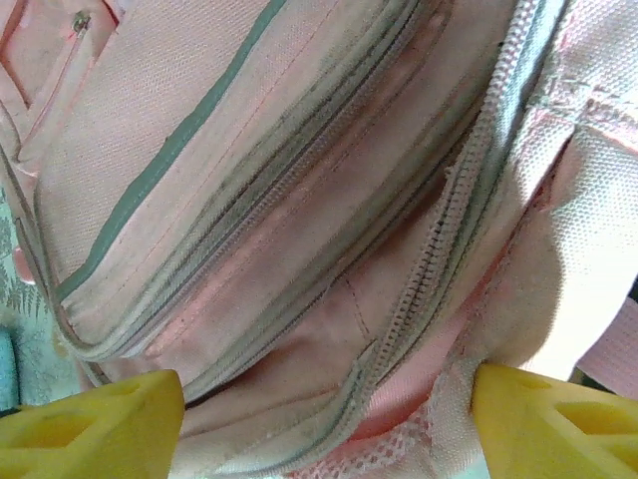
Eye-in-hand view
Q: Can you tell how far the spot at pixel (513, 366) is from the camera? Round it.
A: 9 cm.
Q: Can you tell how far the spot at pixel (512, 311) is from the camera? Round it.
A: 9 cm.
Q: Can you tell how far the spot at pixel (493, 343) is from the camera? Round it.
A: 9 cm.
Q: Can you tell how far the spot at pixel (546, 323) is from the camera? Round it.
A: 8 cm.
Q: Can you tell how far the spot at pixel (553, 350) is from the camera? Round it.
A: 8 cm.
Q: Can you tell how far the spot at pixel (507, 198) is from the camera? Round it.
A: 8 cm.
